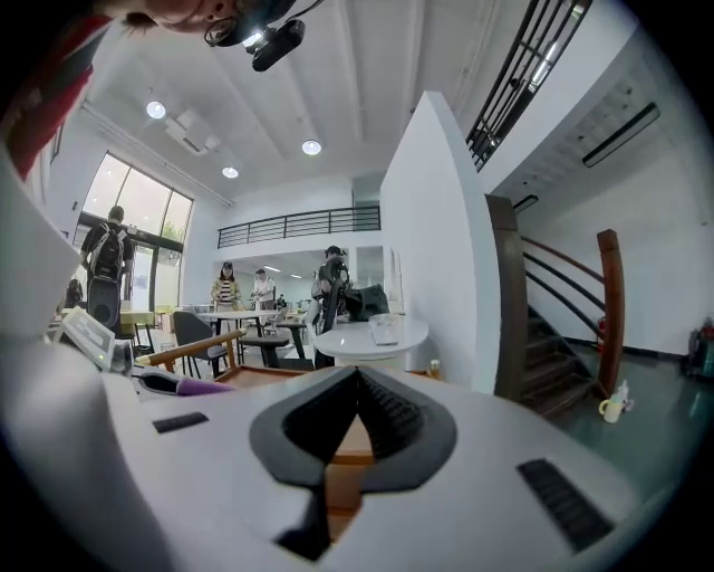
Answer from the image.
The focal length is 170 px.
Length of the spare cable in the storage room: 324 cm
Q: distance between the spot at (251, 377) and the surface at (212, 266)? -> 6487 mm
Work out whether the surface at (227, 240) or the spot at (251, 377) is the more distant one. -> the surface at (227, 240)
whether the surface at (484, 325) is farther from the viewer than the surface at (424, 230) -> no
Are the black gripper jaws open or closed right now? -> They look closed or nearly so, with the tips meeting.
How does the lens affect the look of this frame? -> It's a wide fisheye view with strong distortion and dark corners.
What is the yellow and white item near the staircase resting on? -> the floor
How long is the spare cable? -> The spare cable is 324 cm long.
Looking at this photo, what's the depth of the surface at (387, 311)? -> 1197 mm
